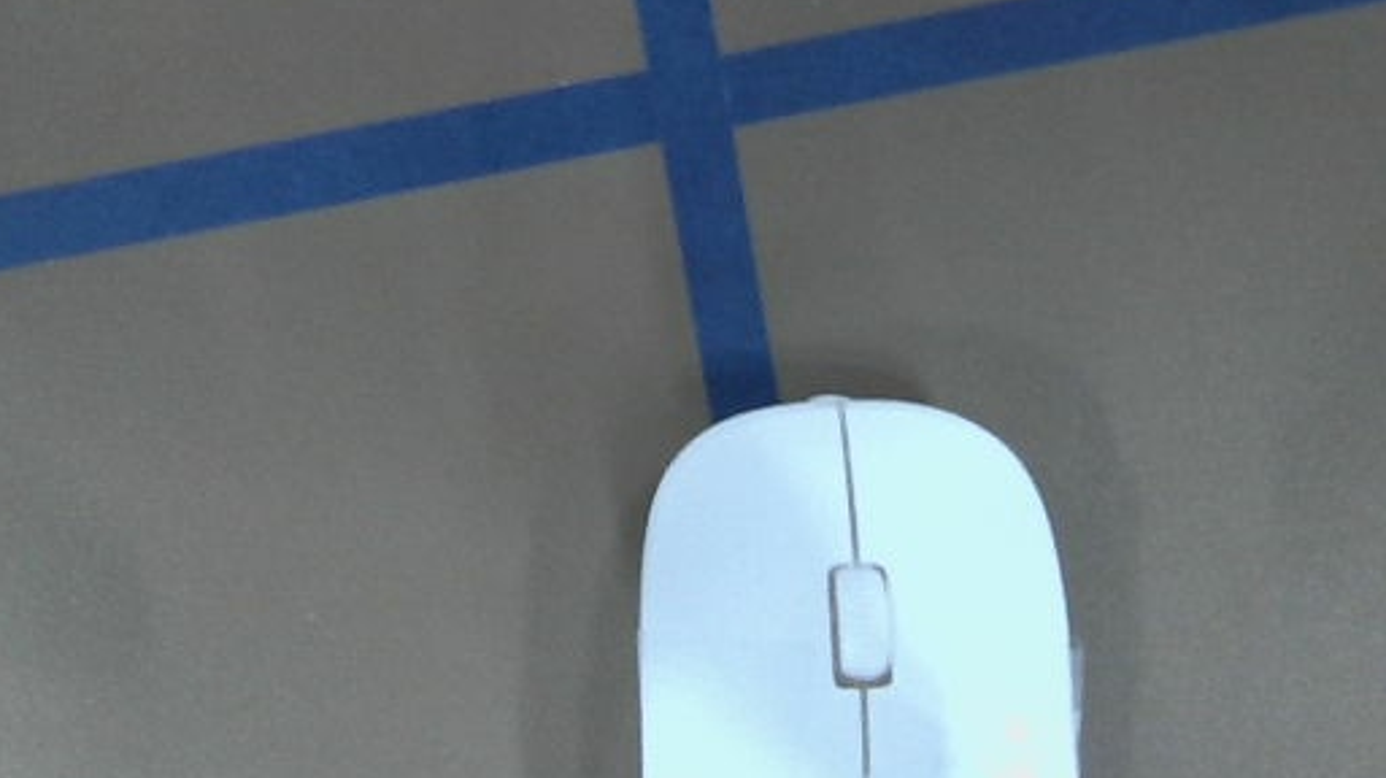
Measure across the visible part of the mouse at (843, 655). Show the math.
True span ~ 5.5 cm
Endpoints: (638, 655), (1071, 655)
Span in pixels = 1071 - 638 = 433 px
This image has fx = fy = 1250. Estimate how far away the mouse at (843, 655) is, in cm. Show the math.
Depth = focal length * true span / span in pixels = 1250 * 5.5 / 433 = 15.9 cm
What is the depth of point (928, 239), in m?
0.18
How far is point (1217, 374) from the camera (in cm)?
18.0
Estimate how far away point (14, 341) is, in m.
0.17
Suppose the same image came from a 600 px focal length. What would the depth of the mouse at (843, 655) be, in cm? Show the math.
Depth = focal length * true span / span in pixels = 600 * 5.5 / 433 = 7.6 cm
